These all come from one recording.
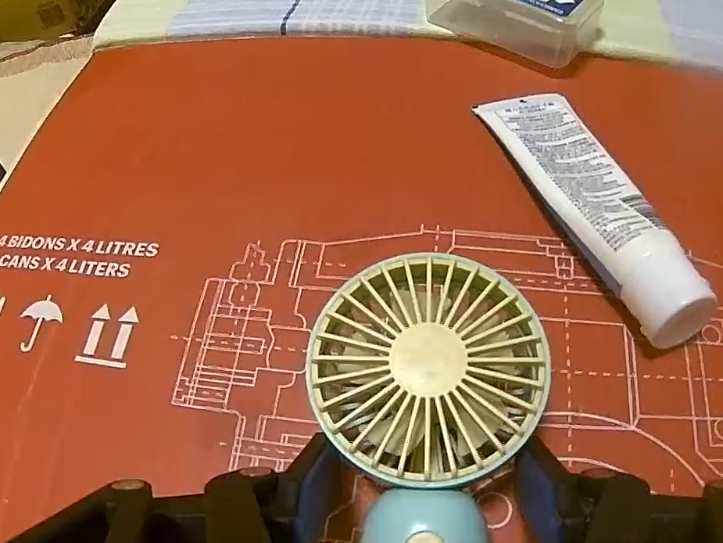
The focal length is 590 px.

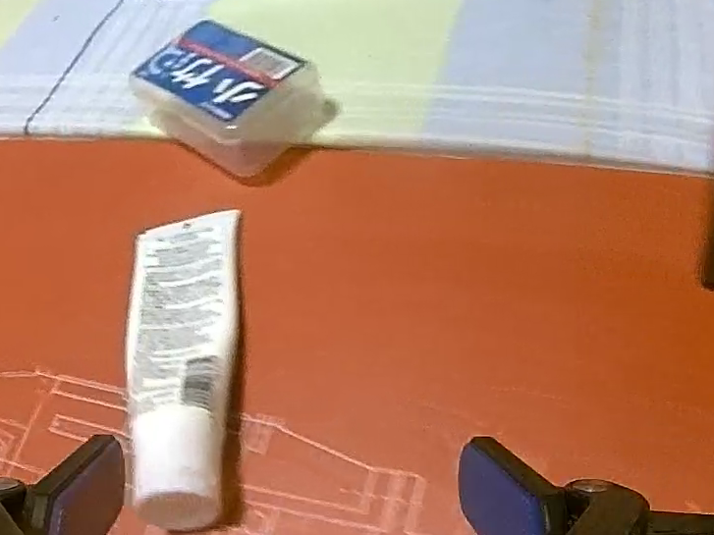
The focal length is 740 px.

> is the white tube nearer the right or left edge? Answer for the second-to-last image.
right
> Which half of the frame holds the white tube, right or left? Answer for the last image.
left
